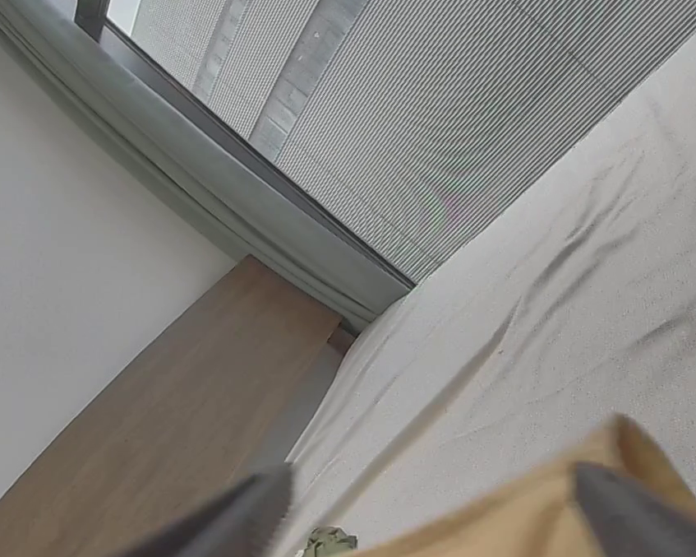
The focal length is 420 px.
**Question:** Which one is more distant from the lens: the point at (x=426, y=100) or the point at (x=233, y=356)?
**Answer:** point at (x=233, y=356)

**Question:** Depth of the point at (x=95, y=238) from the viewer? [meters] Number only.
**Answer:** 1.31

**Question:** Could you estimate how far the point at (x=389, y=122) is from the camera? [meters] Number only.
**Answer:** 1.14

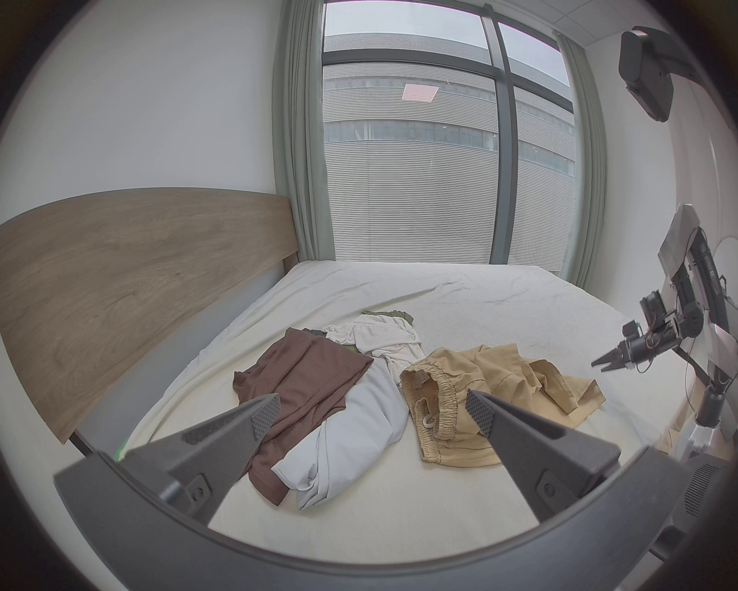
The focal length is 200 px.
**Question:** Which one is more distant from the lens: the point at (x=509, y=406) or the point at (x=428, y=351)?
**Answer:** point at (x=428, y=351)

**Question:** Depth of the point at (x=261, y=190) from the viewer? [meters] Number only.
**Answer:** 1.02

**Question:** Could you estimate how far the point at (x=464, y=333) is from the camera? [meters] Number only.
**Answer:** 0.59

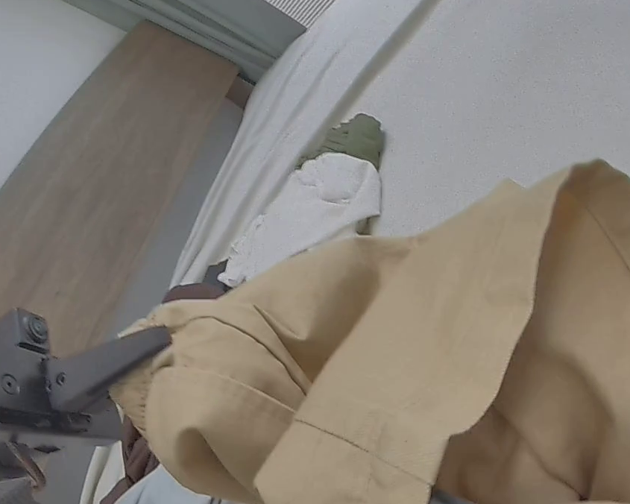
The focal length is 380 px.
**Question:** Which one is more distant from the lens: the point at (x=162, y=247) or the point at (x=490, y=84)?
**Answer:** point at (x=162, y=247)

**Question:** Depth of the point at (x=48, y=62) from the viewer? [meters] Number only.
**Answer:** 0.96

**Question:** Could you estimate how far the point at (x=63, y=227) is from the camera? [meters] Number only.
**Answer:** 0.78

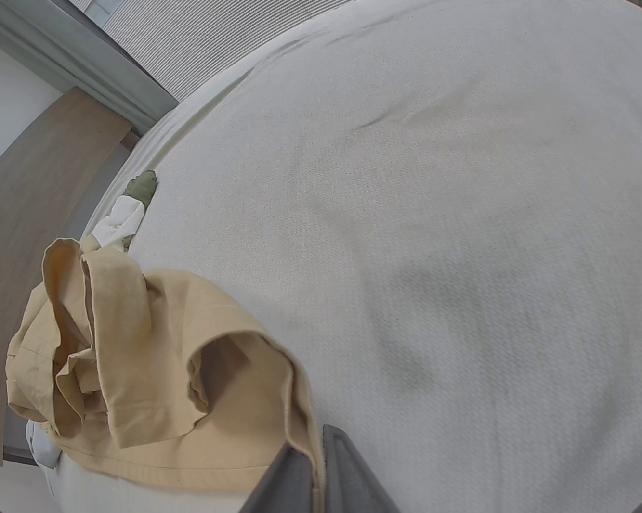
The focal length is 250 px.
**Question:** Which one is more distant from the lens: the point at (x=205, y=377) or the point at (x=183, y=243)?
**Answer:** point at (x=183, y=243)

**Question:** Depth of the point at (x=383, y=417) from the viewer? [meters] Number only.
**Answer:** 0.09

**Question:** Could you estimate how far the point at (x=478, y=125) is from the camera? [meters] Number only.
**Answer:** 0.14

